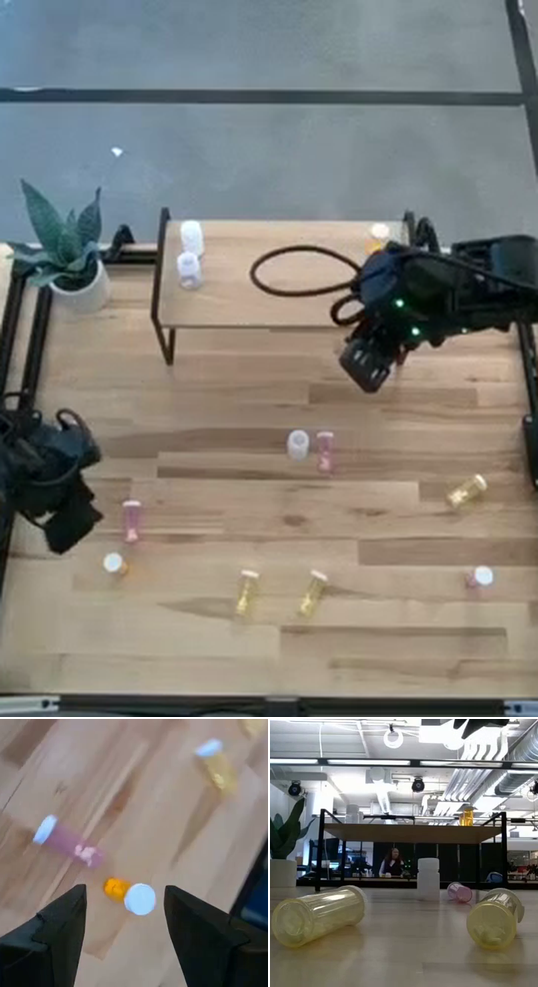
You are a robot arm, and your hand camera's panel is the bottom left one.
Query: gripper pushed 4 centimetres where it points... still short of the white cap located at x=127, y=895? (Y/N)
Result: Y
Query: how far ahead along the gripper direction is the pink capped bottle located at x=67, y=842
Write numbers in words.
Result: thirteen centimetres
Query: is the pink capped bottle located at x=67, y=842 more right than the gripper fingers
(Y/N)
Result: N
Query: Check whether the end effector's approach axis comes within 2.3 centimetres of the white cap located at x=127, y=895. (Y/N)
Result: N
